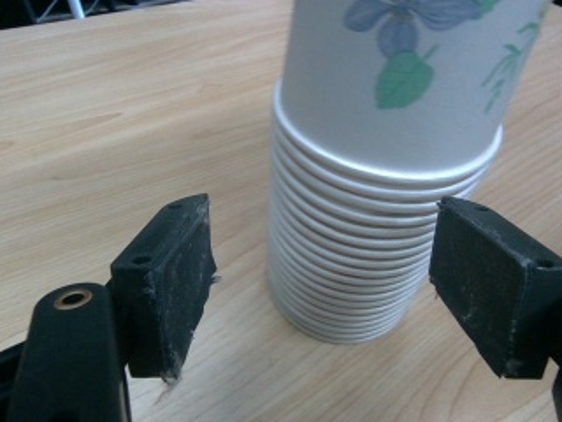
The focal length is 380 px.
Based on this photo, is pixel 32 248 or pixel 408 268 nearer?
pixel 408 268

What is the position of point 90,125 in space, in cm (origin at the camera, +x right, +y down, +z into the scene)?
(-13.5, -6.1, 27.3)

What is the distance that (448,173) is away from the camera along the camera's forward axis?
0.100 m

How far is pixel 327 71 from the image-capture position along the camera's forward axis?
9.2 centimetres

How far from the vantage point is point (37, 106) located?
287 mm

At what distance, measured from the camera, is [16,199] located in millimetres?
222

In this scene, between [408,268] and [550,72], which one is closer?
[408,268]

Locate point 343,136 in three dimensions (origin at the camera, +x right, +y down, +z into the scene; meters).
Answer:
(0.016, -0.019, 0.097)

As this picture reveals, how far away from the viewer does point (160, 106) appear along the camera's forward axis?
0.293 metres

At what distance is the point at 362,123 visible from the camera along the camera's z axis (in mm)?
93

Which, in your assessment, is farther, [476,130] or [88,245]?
[88,245]

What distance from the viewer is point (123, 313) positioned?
71 mm

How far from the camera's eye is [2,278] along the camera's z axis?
18.6 cm

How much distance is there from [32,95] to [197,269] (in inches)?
11.32

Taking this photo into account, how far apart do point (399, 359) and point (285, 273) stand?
6.4 centimetres

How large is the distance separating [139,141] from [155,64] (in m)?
0.113

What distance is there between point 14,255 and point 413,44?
0.683 ft

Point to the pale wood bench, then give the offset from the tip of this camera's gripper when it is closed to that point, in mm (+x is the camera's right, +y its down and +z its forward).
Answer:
[48,113], offset (-183, -79, 168)
